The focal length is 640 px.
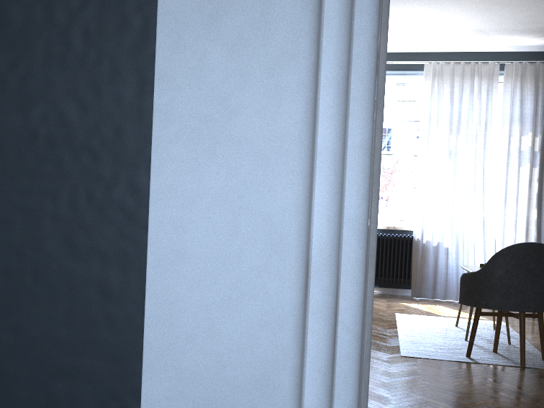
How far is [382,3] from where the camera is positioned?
126 centimetres

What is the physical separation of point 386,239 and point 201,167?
760 centimetres

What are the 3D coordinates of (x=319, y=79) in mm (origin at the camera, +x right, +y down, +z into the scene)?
(23, -60, 312)

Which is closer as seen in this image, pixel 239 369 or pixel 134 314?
pixel 239 369

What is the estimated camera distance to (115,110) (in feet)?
1.14

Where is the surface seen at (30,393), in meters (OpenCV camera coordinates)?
(-0.14, 0.11, 0.35)

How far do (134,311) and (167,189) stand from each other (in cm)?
8

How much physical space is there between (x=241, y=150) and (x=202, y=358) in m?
0.10

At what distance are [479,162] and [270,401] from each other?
759 centimetres

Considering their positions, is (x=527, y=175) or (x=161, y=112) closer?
(x=161, y=112)

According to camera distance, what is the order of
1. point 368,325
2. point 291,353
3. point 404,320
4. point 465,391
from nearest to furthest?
point 291,353, point 368,325, point 465,391, point 404,320

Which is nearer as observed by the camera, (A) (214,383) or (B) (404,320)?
(A) (214,383)

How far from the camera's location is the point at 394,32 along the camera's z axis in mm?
7257

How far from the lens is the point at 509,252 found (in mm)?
4136

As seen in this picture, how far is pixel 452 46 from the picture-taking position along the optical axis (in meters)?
7.75

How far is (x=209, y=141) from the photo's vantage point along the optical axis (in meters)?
0.31

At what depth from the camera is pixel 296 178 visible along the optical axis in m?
0.30

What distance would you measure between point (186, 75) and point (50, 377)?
7.2 inches

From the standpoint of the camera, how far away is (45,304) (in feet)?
1.15

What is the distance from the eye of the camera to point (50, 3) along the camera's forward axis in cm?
35

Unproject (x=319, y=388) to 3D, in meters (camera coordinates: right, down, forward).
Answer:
(0.02, 0.09, 0.31)

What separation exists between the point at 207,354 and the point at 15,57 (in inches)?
7.8

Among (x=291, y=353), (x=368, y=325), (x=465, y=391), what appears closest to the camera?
(x=291, y=353)
